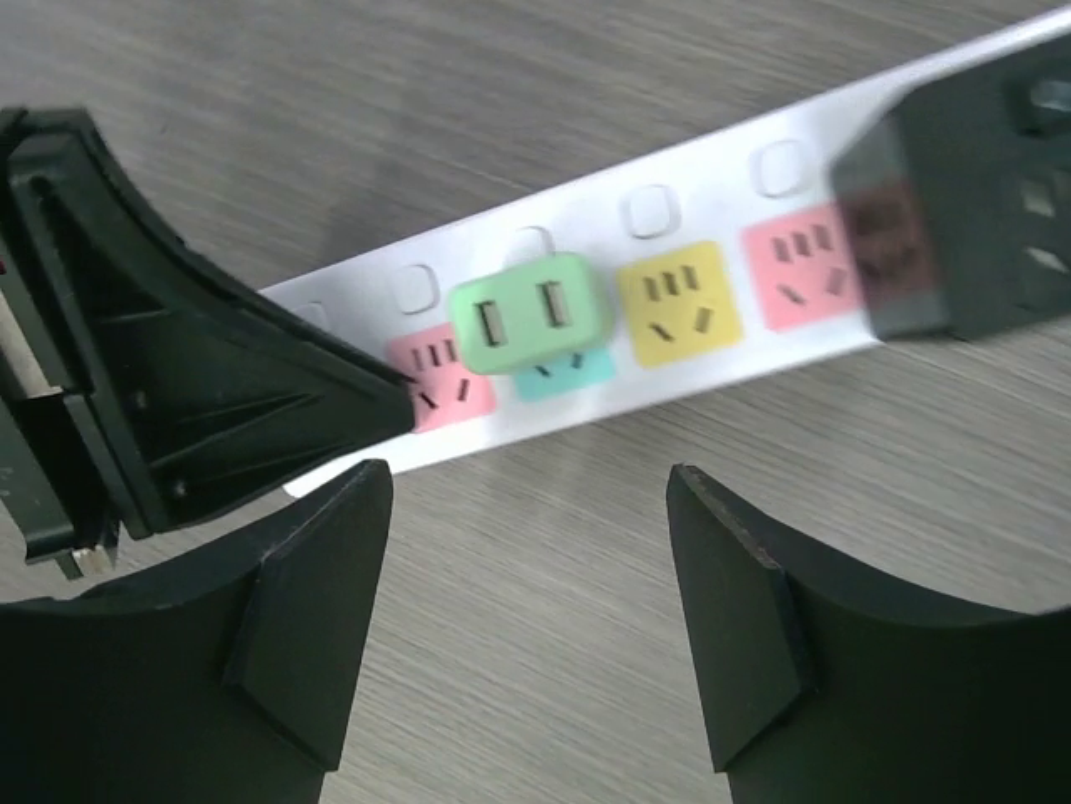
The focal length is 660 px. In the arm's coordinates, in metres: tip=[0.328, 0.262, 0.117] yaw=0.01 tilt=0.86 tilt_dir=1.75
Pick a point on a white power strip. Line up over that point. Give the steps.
White power strip: at (745, 188)
Spot straight below the gripper: (582, 441)
Gap right in the image ≈ 0.055 m
Gap up in the image ≈ 0.082 m
Image right, in the arm's axes = (cos(yaw), sin(yaw)) = (cos(0.01), sin(0.01)) = (1.000, 0.010)
Image up, in the arm's axes = (-sin(yaw), cos(yaw)) = (-0.010, 1.000)
Move = gap right · image right + gap up · image up = 0.055 · (1.000, 0.010) + 0.082 · (-0.010, 1.000) = (0.054, 0.083) m
Goal = tip + move = (0.328, 0.262) + (0.054, 0.083) = (0.382, 0.345) m
Length of the move = √(0.054² + 0.083²) = 0.099 m
Lined up before moving (within 0.02 m)? 0.099 ≥ 0.02, so no
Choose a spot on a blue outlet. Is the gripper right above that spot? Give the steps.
Blue outlet: at (581, 369)
Spot straight below the gripper: (582, 441)
Gap right in the image ≈ 0.003 m
Gap up in the image ≈ 0.026 m
Image right, in the arm's axes = (cos(yaw), sin(yaw)) = (cos(0.01), sin(0.01)) = (1.000, 0.010)
Image up, in the arm's axes = (-sin(yaw), cos(yaw)) = (-0.010, 1.000)
Move = gap right · image right + gap up · image up = 0.003 · (1.000, 0.010) + 0.026 · (-0.010, 1.000) = (0.003, 0.026) m
Goal = tip + move = (0.328, 0.262) + (0.003, 0.026) = (0.331, 0.288) m
Length of the move = √(0.003² + 0.026²) = 0.026 m
Lined up (within 0.02 m)? 0.026 ≥ 0.02, so no
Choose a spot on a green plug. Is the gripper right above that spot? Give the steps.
Green plug: at (541, 310)
Spot straight below the gripper: (582, 441)
Gap right in the image ≈ -0.002 m
Gap up in the image ≈ 0.041 m
Image right, in the arm's axes = (cos(yaw), sin(yaw)) = (cos(0.01), sin(0.01)) = (1.000, 0.010)
Image up, in the arm's axes = (-sin(yaw), cos(yaw)) = (-0.010, 1.000)
Move = gap right · image right + gap up · image up = -0.002 · (1.000, 0.010) + 0.041 · (-0.010, 1.000) = (-0.002, 0.041) m
Goal = tip + move = (0.328, 0.262) + (-0.002, 0.041) = (0.326, 0.303) m
Length of the move = √((-0.002)² + 0.041²) = 0.041 m
Lined up (within 0.02 m)? 0.041 ≥ 0.02, so no
